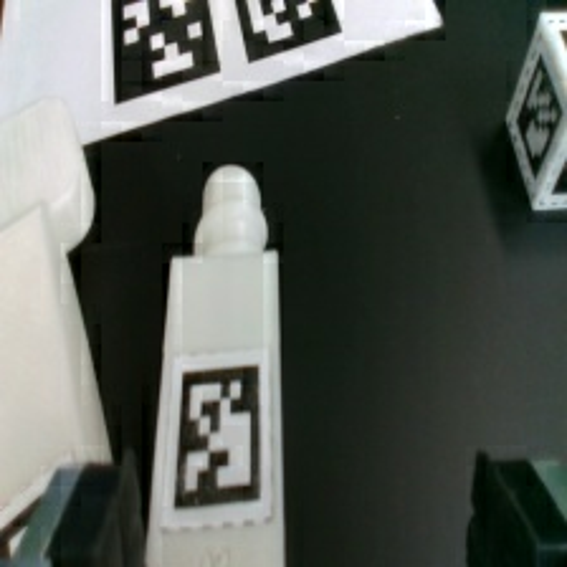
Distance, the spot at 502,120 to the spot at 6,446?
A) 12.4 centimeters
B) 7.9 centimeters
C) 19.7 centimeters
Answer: C
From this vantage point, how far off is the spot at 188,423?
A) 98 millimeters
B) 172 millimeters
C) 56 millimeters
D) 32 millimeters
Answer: A
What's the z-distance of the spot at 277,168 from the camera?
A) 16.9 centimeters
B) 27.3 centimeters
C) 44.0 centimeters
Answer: A
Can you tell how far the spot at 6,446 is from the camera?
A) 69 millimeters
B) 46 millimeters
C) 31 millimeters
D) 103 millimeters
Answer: D
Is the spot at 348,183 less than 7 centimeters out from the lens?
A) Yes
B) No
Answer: B
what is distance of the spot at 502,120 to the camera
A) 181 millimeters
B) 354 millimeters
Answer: A
